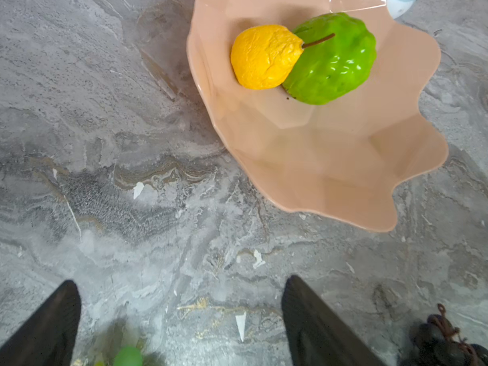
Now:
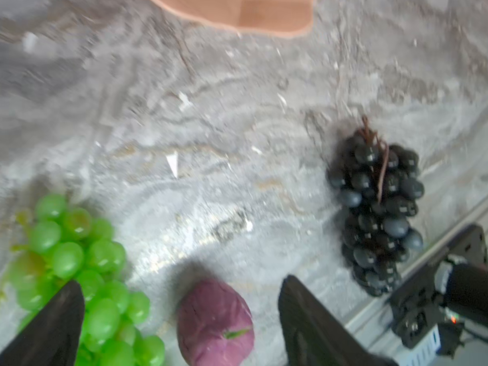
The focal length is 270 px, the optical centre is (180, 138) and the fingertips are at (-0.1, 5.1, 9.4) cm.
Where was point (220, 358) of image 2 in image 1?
out of view
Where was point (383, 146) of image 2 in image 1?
[467, 349]
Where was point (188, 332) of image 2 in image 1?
out of view
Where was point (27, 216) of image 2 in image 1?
[98, 363]
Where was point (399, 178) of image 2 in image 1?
out of view
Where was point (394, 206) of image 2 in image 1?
out of view
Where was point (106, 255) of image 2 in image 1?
out of view
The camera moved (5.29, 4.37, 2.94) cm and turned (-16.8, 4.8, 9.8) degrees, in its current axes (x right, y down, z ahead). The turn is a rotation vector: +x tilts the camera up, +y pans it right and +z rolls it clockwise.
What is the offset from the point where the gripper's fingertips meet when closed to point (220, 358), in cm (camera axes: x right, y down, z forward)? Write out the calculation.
Same point in image 1: out of view, so can't triangulate
Estimated depth ≈ 18.4 cm
Right of the camera ≈ 2.8 cm
Down from the camera ≈ 14.0 cm
From the fingertips = (right, down, depth) - fingertips = (2.8, 14.0, 18.4) - (-0.1, 5.1, 9.4) = (2.9, 8.9, 9.0) cm
Between the fingers? no
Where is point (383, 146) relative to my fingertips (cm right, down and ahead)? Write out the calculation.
Same point in image 1: (467, 349)
Lens distortion: small, but non-square pixels can throw off triangulation
Estimated depth ≈ 25.4 cm
Right of the camera = (x - centre x) × depth / focal length = (383 - 180) × 25.4 / 270 = 19.1 cm
Down from the camera = (y - centre y) × depth / focal length = (146 - 138) × 25.4 / 270 = 0.8 cm
From the fingertips = (right, down, depth) - fingertips = (19.1, 0.8, 25.4) - (-0.1, 5.1, 9.4) = (19.2, -4.3, 16.0) cm
Between the fingers? no
